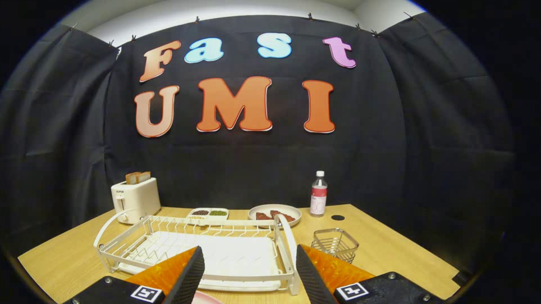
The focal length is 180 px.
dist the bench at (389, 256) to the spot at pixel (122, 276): 64 cm
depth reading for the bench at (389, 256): 32 cm
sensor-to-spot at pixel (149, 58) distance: 79 cm
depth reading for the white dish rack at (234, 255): 37 cm
